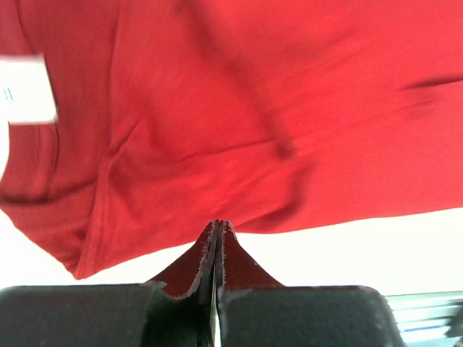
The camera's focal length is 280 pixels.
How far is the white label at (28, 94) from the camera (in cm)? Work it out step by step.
Real size ≈ 3.3 cm
Opposite edges: (28, 57), (28, 123)
Size in pixels = 123 − 57 = 66 px
Depth = focal length × real size / size in pixels = 280 × 3.3 / 66 = 14.0 cm
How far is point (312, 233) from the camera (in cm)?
24.6
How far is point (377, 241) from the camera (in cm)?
27.5
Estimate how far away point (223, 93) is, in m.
0.163
